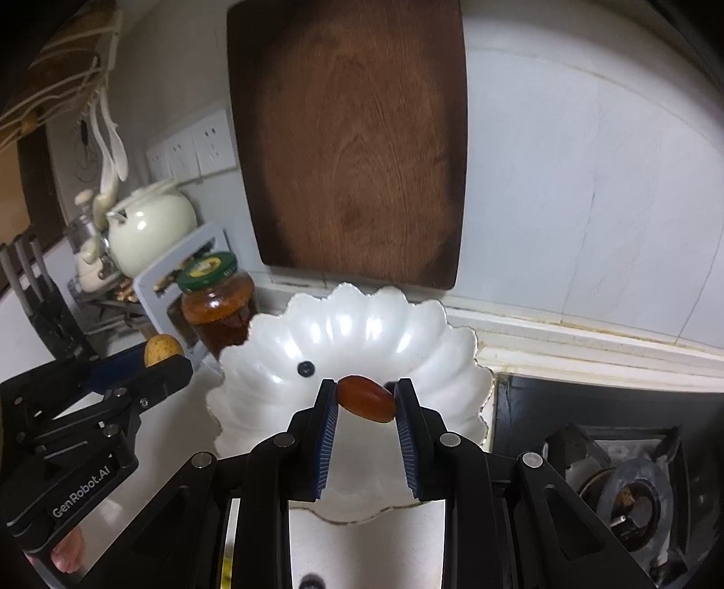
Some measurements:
Where along the depth axis is the reddish oblong fruit at (367,399), counting from the camera?

Maybe 11.3cm.

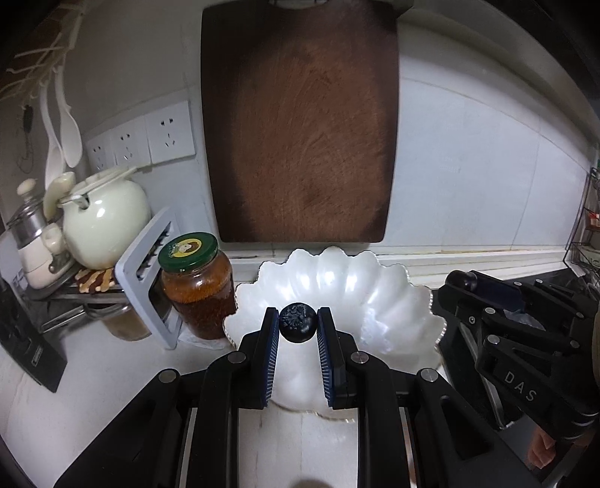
Where along the depth axis is the white scalloped bowl at (394,297), counting from the camera?

Maybe 34.1cm.

